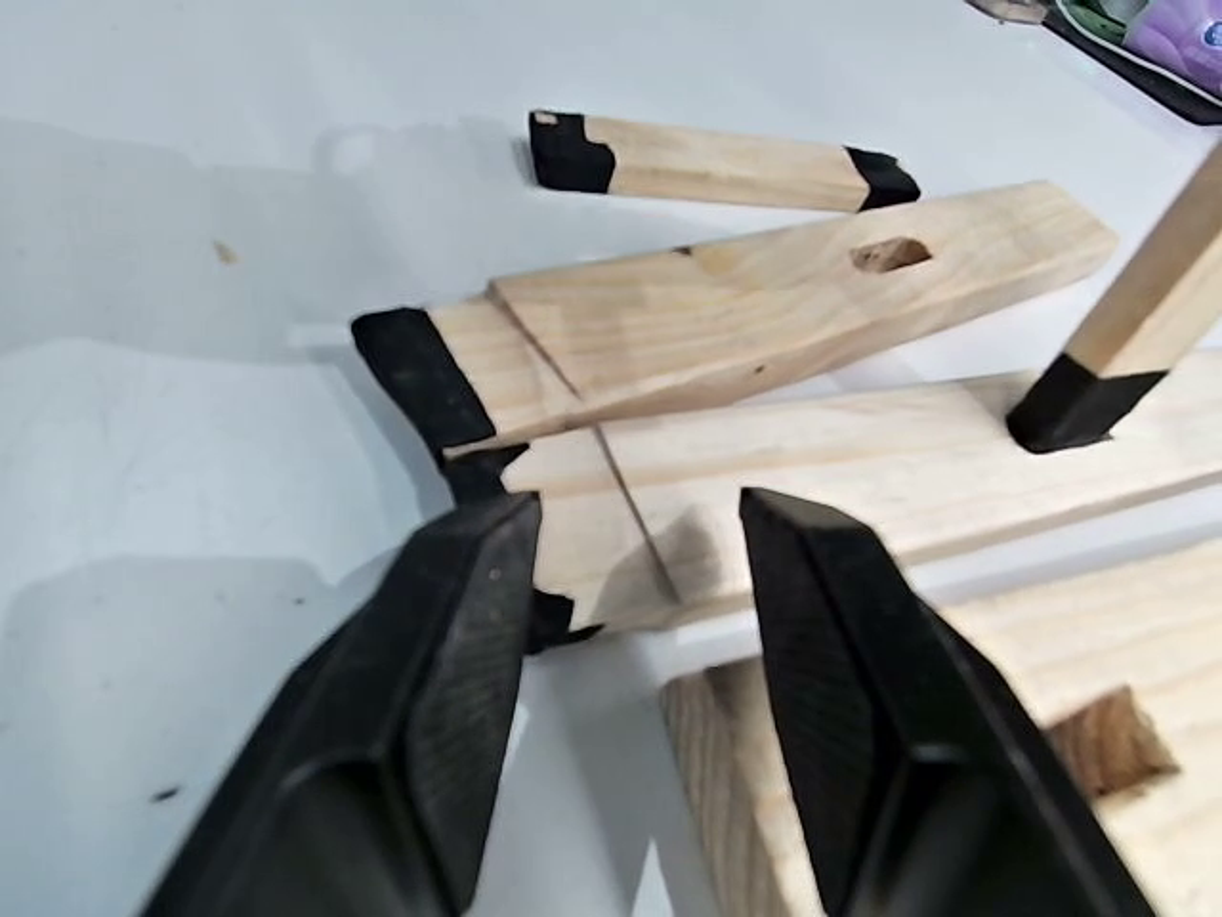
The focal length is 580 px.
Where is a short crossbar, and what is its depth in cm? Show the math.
Position in the image: (715, 163)
Endpoints: (718, 204), (726, 133)
Apparent span = √((726 - 718)² + (204 - 133)²) = 71 px
Actual span ≈ 2.7 cm
Distance from the camera = focal length · actual span / apparent span = 580 · 2.7 / 71 = 22.1 cm
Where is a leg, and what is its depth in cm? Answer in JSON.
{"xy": [1127, 316], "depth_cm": 12.3}
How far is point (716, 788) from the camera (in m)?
0.095
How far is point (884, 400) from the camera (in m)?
0.148
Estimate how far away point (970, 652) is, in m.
0.061
